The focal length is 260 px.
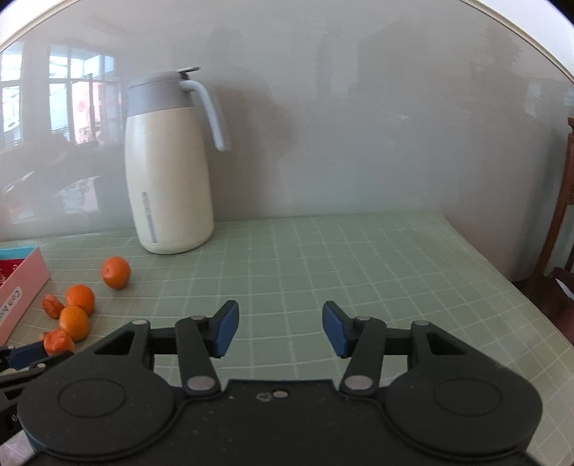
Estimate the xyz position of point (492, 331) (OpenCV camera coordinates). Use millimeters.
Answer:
(236, 98, 218)

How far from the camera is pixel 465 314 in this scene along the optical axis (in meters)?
0.25

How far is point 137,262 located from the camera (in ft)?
1.18

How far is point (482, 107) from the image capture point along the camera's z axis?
0.41 m

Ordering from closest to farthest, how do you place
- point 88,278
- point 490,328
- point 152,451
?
1. point 152,451
2. point 490,328
3. point 88,278

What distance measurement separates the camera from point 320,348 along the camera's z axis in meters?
0.23

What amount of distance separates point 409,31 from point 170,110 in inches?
17.87

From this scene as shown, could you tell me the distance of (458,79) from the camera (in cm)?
38.6

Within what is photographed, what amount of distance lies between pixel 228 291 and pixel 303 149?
28.3 centimetres

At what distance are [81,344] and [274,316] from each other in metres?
0.22

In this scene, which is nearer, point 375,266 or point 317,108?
point 375,266

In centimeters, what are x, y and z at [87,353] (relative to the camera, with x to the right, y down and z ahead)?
(-5.6, 3.2, 5.8)

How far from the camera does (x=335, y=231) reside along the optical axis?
1.437 ft

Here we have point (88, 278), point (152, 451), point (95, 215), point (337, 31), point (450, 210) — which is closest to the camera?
point (152, 451)

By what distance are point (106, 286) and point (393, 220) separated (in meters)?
0.49

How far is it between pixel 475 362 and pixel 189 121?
0.38m

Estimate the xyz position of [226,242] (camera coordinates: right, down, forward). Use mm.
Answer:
(-85, -4, 412)

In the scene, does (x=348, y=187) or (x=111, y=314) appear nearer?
(x=111, y=314)

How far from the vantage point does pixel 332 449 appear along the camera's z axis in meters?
0.04

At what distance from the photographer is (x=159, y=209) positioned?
34.0cm

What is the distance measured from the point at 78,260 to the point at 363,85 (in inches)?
22.92

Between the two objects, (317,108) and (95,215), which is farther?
(95,215)

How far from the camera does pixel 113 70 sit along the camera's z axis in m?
0.34
